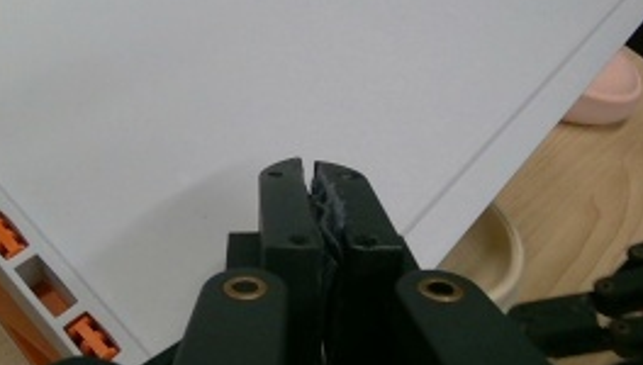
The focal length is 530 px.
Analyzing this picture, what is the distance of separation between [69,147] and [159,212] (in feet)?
0.079

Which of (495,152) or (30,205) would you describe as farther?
(495,152)

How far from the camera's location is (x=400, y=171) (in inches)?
4.99

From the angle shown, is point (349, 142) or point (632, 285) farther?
point (632, 285)

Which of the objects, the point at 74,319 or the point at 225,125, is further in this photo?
the point at 225,125

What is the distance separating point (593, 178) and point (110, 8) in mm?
378

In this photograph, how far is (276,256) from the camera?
75 millimetres

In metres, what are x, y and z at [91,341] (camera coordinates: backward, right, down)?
(-0.080, -0.037, 0.026)

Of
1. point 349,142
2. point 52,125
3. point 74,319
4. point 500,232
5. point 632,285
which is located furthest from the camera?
point 500,232

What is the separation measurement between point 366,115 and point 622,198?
34.2 centimetres

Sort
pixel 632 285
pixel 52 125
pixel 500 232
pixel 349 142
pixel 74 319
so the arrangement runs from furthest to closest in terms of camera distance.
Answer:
pixel 500 232 > pixel 632 285 > pixel 349 142 > pixel 52 125 > pixel 74 319

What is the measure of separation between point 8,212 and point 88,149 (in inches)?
0.85

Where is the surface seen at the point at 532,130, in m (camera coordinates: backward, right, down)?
(-0.147, 0.055, -0.014)

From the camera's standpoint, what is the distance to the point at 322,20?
15.0 centimetres

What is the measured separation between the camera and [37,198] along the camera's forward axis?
9.6cm

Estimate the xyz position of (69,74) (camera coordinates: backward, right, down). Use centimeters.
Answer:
(-11.5, -5.7, -2.5)

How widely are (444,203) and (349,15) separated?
64 millimetres

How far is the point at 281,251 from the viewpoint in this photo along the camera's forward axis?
75mm

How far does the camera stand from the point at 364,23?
0.154m

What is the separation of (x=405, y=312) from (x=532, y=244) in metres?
0.315

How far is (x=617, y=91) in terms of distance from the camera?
1.421 ft

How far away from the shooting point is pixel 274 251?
0.246 feet

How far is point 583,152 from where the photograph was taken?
1.395 feet
